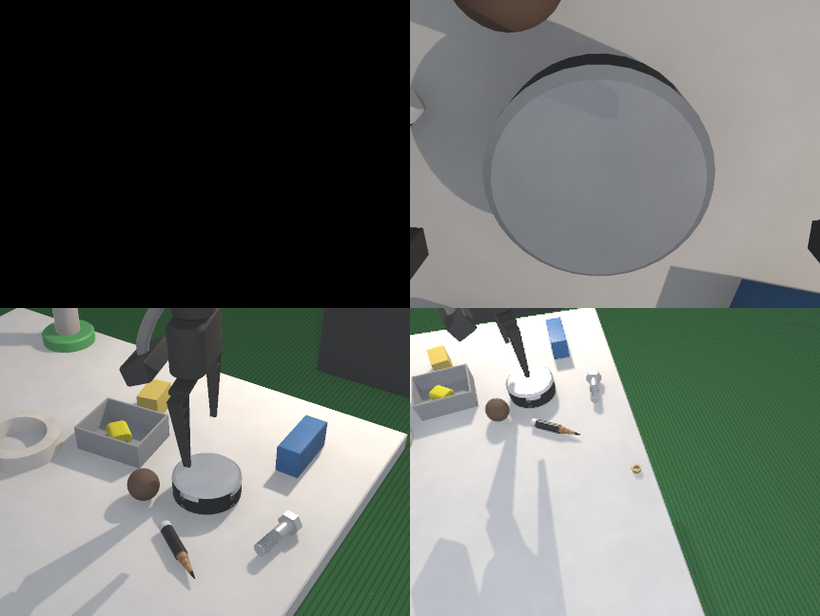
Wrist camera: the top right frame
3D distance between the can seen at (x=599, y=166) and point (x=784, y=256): 11.7cm
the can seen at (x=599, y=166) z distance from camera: 13.8cm
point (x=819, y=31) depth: 15.8cm
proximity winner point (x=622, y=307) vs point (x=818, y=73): point (x=818, y=73)
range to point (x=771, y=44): 15.9cm
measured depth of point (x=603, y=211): 14.5cm
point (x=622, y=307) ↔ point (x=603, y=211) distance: 8.6cm
